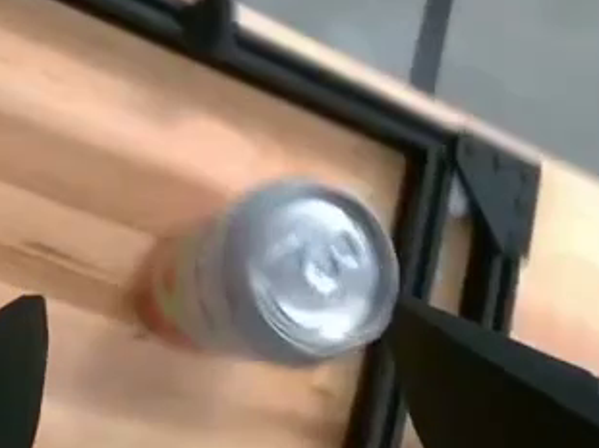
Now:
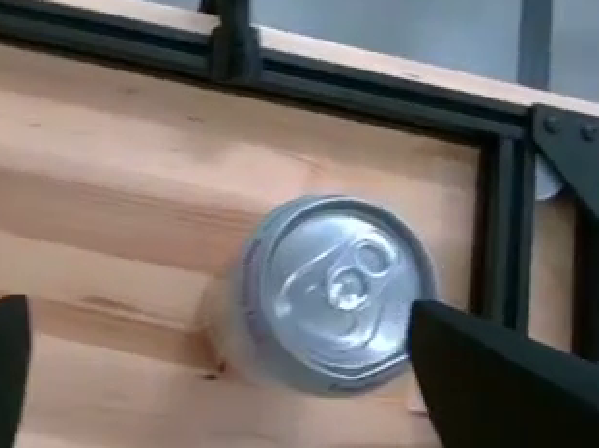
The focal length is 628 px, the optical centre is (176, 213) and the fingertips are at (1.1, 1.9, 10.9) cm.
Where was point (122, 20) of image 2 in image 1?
out of view
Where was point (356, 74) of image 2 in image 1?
[317, 68]
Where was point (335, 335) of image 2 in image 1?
[306, 312]
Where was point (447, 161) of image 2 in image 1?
[378, 163]
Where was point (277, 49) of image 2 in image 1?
[249, 28]
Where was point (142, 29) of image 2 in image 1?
out of view
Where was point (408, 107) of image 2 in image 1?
[357, 109]
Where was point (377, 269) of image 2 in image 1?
[348, 258]
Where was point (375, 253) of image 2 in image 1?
[348, 244]
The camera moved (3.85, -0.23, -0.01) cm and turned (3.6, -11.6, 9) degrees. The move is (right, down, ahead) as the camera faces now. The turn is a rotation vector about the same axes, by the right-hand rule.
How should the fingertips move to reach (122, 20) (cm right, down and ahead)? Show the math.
Same point in image 1: out of view, so can't triangulate
Depth by eye ≈ 32.3 cm
Right of the camera = (x - centre x) · depth / focal length = (122 - 176) · 32.3 / 628 = -2.8 cm
Down from the camera = (y - centre y) · depth / focal length = (20 - 213) · 32.3 / 628 = -9.9 cm
From the fingertips = (right, down, depth) - fingertips = (-2.8, -9.9, 32.3) - (1.1, 1.9, 10.9) = (-3.9, -11.8, 21.4) cm
Would the fingertips close on that exact spot? no
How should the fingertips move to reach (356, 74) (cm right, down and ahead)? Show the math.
Same point in image 1: (317, 68)
Lens distortion: small
Corrected for the turn = (317, 68) rotated by (-3.6, 11.6, -9) degrees = (432, 69)
Parallax in x = 432 - 356 = 76 px
Pixels from centre = 432 - 176 = 256 px
Depth = (focal length · move right - pixels from centre · move ahead) / parallax = (628 · 3.85 - 256 · (-0.01)) / 76 = (2417.8 - (-2.56)) / 76 = 2420.36 / 76 = 31.8 cm
Right of the camera = (x - centre x) · depth / focal length = (356 - 176) · 31.8 / 628 = 9.1 cm
Down from the camera = (y - centre y) · depth / focal length = (74 - 213) · 31.8 / 628 = -7.0 cm
From the fingertips = (right, down, depth) - fingertips = (9.1, -7.0, 31.8) - (1.1, 1.9, 10.9) = (8.0, -8.9, 20.9) cm
Would the fingertips close on that exact spot? no
